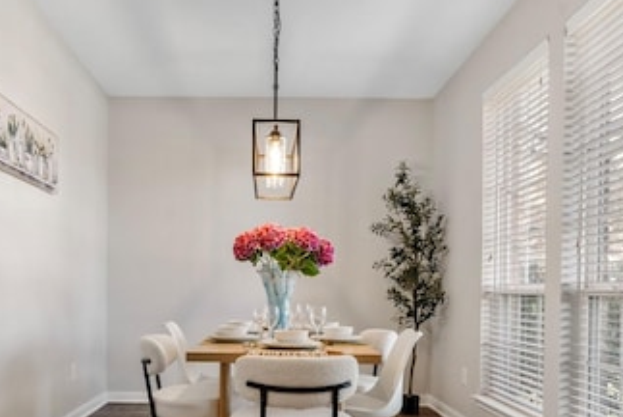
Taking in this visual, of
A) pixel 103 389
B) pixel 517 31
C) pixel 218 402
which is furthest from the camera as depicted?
pixel 103 389

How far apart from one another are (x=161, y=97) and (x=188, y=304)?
195cm

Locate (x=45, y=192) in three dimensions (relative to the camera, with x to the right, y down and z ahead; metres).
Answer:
(-1.84, -0.10, 3.67)

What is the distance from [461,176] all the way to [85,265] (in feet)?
10.5

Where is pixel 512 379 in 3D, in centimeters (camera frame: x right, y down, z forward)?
(131, 114, 360)

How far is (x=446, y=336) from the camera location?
4.74 metres

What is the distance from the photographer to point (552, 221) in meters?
3.10

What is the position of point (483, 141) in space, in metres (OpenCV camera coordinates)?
(1.26, -0.46, 4.32)

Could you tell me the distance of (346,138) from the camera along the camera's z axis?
5342mm

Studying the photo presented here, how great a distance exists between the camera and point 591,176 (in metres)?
2.83

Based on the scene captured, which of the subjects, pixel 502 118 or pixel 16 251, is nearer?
pixel 16 251

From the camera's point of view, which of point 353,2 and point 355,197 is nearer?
point 353,2

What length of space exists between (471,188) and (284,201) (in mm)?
1675

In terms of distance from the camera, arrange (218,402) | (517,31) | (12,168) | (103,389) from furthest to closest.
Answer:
(103,389) → (517,31) → (12,168) → (218,402)

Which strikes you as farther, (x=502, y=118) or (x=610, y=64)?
(x=502, y=118)

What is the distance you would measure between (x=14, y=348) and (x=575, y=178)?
129 inches

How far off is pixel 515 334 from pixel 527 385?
0.36 meters

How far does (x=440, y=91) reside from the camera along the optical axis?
5256mm

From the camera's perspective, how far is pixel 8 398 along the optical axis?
9.64 ft

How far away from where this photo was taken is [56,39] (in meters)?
3.96

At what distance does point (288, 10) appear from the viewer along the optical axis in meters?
3.69

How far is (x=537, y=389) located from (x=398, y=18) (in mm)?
2498

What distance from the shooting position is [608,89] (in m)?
2.78
